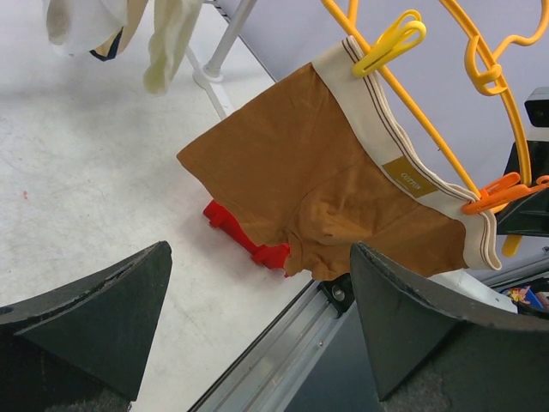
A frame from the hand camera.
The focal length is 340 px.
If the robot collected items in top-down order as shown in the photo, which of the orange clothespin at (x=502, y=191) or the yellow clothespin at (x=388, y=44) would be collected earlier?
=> the yellow clothespin
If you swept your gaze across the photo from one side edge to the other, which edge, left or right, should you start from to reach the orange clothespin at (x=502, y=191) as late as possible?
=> left
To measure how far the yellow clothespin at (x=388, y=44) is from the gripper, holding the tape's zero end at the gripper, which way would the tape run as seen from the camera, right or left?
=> right
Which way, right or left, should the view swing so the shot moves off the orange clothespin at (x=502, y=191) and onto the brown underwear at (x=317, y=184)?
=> left
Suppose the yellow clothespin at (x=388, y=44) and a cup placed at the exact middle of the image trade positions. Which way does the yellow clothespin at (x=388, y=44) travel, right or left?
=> left
